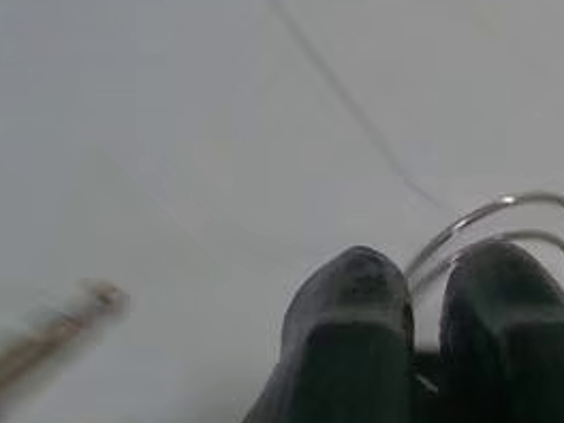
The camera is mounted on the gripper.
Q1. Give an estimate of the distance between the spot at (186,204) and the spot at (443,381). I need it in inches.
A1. I'd say 2.4 in.

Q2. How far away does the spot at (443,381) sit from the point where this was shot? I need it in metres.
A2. I'd say 0.100 m.

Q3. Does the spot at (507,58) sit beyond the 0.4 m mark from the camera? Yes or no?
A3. No.

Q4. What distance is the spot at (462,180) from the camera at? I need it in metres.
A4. 0.148 m.

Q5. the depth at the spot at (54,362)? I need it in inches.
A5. Somewhere near 4.7 in.

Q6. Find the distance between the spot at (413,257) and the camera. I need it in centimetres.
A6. Roughly 13.4 cm from the viewpoint.

